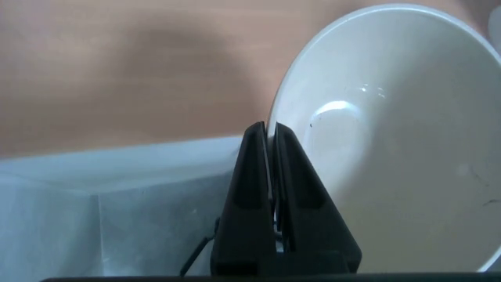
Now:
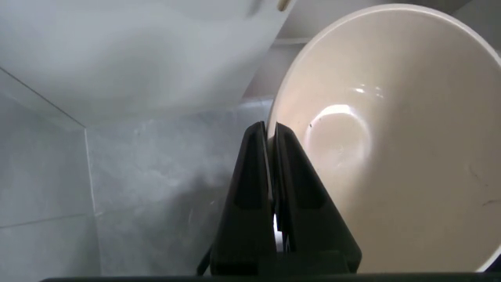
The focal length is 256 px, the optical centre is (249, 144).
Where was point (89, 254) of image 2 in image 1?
out of view
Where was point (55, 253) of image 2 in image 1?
out of view
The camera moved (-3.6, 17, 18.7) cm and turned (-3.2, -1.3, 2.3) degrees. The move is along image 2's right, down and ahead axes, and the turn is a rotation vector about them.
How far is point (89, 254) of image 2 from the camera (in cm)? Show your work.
In image 1: out of view, so can't triangulate
Depth by eye ≈ 61.7 cm
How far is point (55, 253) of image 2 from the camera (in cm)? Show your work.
In image 1: out of view, so can't triangulate
Depth by eye ≈ 46.7 cm
